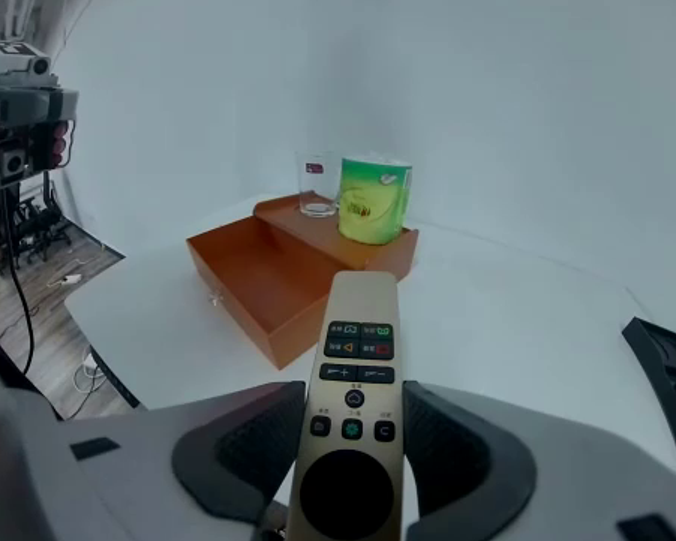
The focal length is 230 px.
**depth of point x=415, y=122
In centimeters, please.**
46.4 cm

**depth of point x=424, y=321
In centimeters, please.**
28.7 cm

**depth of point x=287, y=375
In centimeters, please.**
21.7 cm

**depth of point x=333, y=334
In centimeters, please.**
12.6 cm

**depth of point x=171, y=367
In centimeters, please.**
20.8 cm

